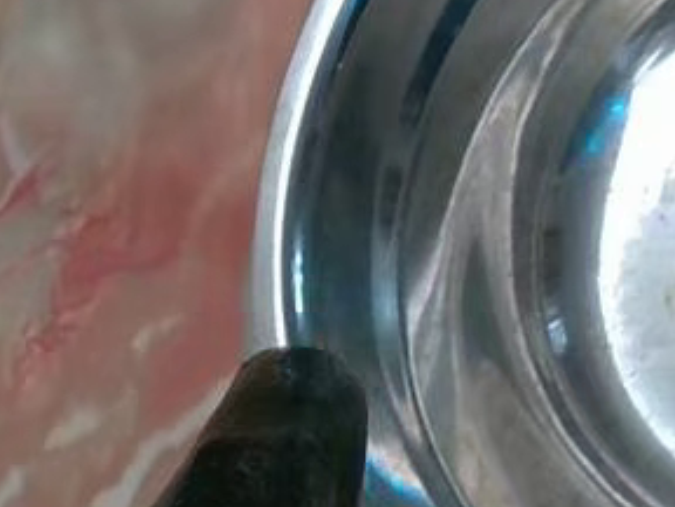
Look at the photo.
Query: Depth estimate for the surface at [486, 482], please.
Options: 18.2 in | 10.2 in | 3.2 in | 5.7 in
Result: 5.7 in
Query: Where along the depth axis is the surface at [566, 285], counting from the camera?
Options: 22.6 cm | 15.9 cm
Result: 15.9 cm
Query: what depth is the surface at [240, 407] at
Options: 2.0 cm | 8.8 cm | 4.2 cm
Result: 8.8 cm
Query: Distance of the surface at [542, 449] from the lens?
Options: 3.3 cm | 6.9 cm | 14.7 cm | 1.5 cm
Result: 14.7 cm
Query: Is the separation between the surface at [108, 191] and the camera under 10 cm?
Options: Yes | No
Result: No
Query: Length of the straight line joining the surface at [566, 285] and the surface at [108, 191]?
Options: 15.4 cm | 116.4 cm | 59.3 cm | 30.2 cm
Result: 15.4 cm
